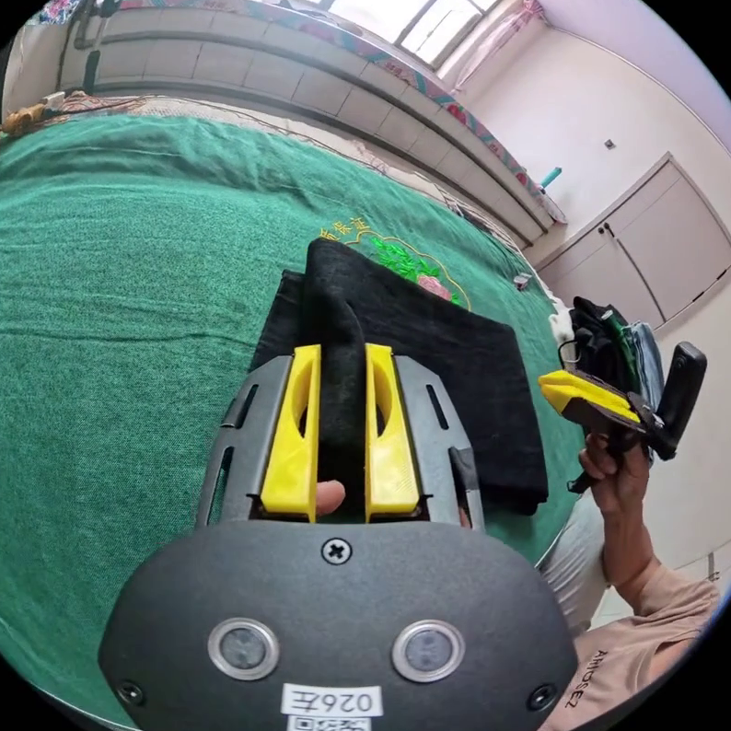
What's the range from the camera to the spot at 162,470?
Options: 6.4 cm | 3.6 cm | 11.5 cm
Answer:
11.5 cm
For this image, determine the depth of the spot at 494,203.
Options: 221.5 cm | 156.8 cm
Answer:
156.8 cm
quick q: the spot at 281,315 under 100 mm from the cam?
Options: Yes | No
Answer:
No
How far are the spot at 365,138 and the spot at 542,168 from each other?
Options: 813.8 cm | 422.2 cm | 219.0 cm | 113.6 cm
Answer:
219.0 cm
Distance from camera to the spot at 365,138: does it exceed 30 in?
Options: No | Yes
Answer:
Yes
